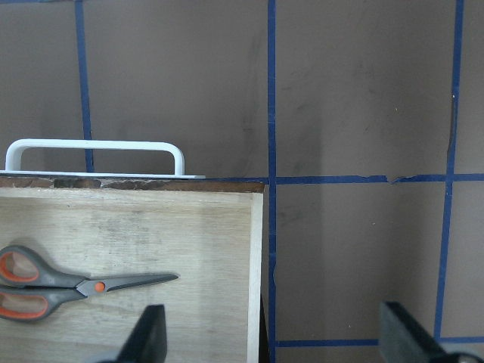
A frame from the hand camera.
How far does the camera sit from the scissors at (41, 287) (cm)?
Answer:
35.7 centimetres.
how far from the handle at (23, 268) are the gripper tips right now
(in cm)
Answer:
31.1 centimetres.
Find the left/right offset of the scissors at (41, 287) relative to the tips of the gripper. (in cm)
Answer:
Left: 22.0 centimetres.
